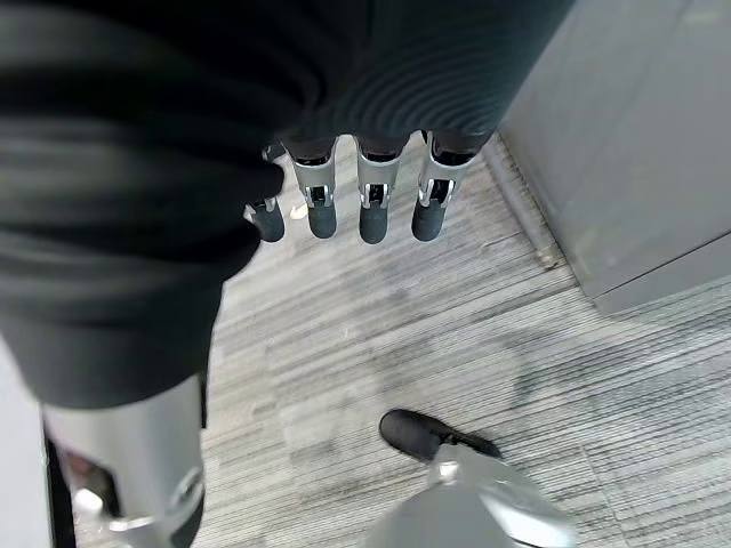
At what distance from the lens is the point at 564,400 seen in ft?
1.904

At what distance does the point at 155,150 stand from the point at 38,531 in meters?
1.069

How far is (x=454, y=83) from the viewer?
82mm

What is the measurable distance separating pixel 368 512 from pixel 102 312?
0.674 metres

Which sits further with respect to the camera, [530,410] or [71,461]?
[530,410]

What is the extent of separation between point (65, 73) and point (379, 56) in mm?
53

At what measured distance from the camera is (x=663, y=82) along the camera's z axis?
235 mm

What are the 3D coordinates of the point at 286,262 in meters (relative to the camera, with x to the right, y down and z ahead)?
(-0.129, -0.061, 0.752)

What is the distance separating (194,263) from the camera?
0.065m

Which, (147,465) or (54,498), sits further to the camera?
(54,498)

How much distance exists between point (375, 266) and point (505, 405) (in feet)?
1.088

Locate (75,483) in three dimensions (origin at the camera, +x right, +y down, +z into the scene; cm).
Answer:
(-5.1, 3.6, 6.8)

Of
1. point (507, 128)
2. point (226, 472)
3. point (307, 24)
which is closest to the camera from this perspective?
point (307, 24)

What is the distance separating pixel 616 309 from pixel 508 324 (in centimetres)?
16.0

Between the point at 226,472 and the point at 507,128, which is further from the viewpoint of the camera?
the point at 226,472

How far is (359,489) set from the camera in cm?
62.7

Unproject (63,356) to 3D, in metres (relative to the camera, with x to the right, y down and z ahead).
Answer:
(-0.047, 0.011, 0.060)

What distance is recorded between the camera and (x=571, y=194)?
17.31 inches

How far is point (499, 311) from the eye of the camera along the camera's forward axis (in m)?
0.630

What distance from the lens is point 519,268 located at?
63.8 centimetres

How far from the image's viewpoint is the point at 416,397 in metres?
0.633

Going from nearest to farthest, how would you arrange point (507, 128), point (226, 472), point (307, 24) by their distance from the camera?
point (307, 24) < point (507, 128) < point (226, 472)

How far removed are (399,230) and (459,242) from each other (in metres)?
0.117
